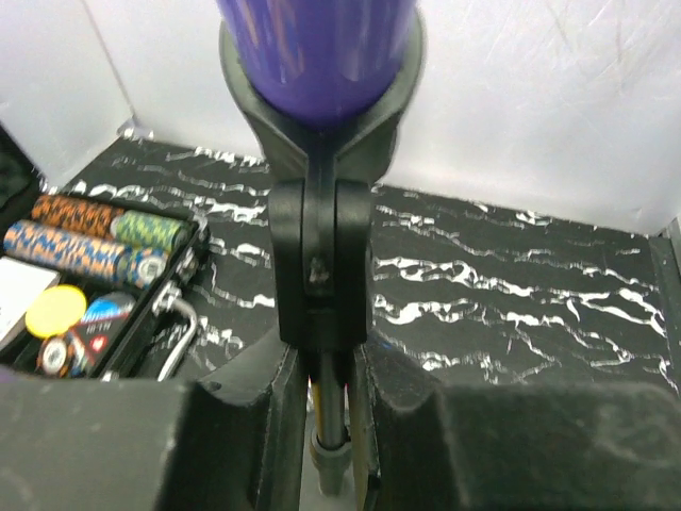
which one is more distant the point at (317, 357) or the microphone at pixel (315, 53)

point at (317, 357)

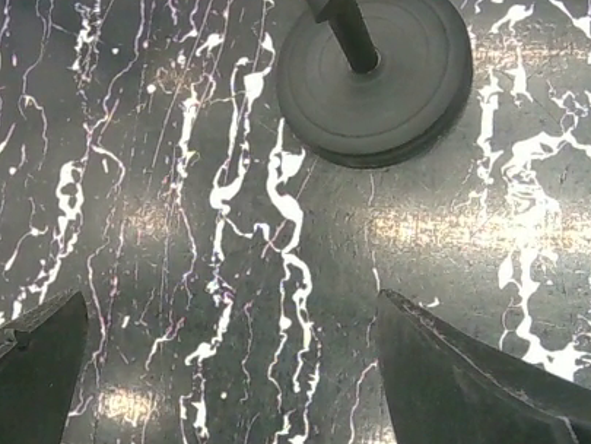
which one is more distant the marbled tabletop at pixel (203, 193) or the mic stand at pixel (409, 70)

marbled tabletop

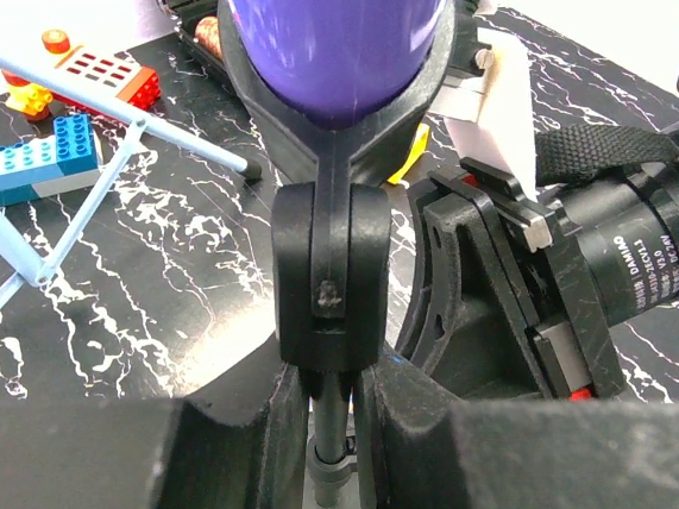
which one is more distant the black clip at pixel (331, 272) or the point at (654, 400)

point at (654, 400)

